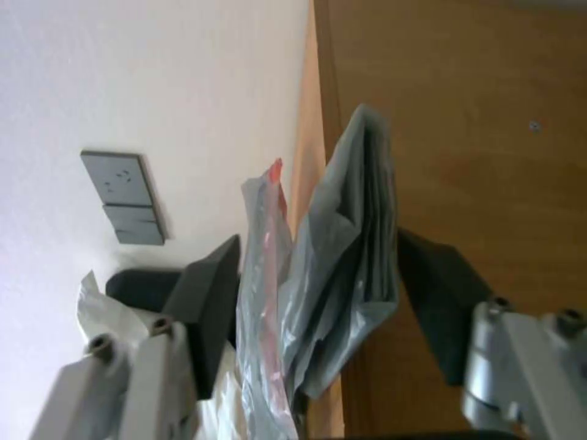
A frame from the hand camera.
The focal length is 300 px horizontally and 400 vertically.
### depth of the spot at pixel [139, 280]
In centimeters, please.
The depth is 62.0 cm.

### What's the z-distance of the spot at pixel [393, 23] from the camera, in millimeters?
271 mm from the camera.

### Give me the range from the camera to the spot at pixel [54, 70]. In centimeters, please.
That's 35.5 cm.

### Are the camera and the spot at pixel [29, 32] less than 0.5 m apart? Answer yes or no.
yes

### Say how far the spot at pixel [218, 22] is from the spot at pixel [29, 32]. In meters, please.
The distance is about 0.211 m.

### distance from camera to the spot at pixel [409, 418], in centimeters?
Around 12.2 cm.

